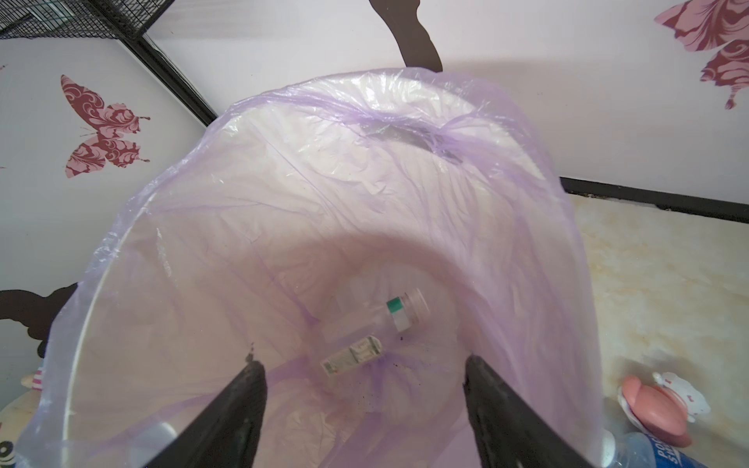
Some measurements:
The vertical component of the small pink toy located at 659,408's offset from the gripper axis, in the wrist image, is 18.3 cm down.
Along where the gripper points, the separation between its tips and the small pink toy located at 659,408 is 9.8 cm.
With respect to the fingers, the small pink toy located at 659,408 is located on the right.
